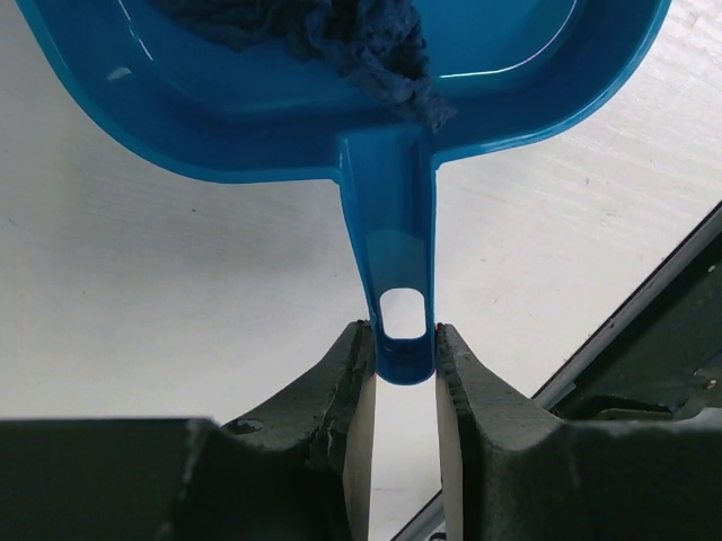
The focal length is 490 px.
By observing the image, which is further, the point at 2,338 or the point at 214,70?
the point at 2,338

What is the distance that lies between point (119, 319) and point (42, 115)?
7.5 centimetres

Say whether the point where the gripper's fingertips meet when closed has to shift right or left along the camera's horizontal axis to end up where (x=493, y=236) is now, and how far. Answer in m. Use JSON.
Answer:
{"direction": "right", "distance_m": 0.034}

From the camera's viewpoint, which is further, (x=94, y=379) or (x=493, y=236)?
(x=94, y=379)

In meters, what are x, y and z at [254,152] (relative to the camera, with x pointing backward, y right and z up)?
(-0.109, -0.023, 0.025)

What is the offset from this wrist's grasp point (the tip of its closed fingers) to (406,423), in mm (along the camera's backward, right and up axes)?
(-109, 10, -61)

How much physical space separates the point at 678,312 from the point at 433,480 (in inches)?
7.11

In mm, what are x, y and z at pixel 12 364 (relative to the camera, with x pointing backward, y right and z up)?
(-188, -124, -34)

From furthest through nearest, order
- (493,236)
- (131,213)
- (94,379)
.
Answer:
(94,379), (493,236), (131,213)

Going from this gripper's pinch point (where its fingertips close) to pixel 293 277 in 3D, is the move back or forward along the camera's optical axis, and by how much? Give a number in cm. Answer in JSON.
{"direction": "forward", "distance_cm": 2.9}

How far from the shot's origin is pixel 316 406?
8.5 cm

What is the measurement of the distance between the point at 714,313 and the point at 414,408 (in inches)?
6.40

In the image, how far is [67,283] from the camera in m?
0.166

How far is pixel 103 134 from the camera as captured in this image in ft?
0.442

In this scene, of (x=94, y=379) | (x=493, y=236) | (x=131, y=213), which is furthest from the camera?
(x=94, y=379)

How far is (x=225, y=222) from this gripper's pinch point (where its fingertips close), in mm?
67

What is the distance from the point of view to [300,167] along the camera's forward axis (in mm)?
102

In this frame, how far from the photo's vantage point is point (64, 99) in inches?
5.03

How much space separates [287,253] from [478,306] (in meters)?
0.083

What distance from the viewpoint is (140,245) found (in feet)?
0.524

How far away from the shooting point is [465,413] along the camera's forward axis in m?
0.082

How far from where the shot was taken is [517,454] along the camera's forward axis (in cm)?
4.1

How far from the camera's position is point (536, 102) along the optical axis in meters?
0.112

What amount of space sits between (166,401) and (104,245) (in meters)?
0.085

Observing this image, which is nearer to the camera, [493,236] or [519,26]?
[519,26]

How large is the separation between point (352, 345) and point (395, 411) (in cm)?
13.8

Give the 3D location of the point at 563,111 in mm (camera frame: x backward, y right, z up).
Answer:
(-105, 45, 36)
